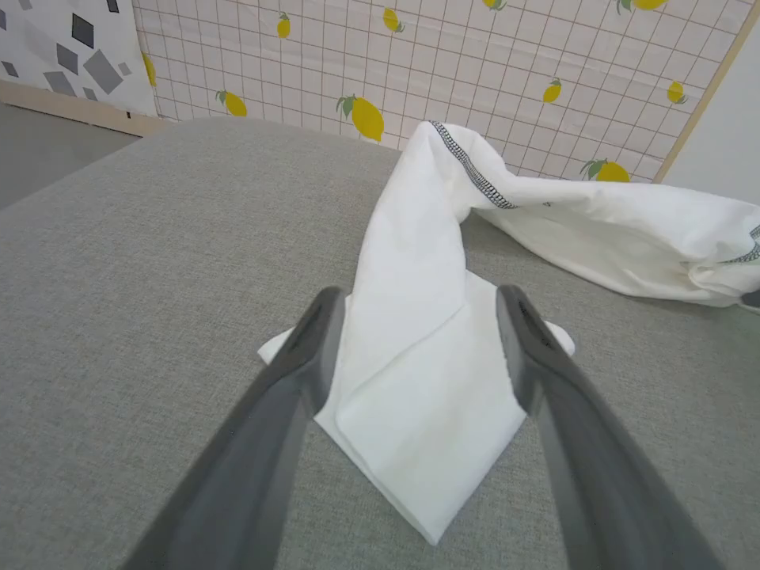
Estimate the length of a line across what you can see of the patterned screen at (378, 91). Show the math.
True size ≈ 129.3 cm
Opposite edges: (155, 91), (713, 91)
Size in the image = 713 - 155 = 558 px
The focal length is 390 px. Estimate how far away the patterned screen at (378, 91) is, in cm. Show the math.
Distance = focal length × true size / size in the image = 390 × 129.3 / 558 = 90.4 cm
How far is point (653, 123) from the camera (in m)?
0.814
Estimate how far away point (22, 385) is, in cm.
17.8
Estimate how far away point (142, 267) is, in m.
0.246
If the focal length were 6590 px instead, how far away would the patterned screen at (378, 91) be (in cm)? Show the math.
Distance = focal length × true size / size in the image = 6590 × 129.3 / 558 = 1527.0 cm
